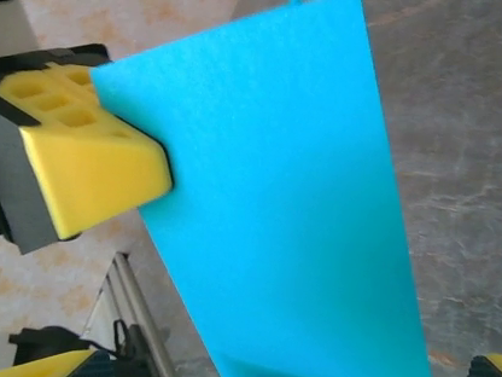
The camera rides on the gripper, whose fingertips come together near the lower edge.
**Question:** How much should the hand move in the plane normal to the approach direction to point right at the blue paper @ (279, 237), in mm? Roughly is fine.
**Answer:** 3 to the left and 8 up

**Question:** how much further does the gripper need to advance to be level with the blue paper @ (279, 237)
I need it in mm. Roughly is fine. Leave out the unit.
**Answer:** 40

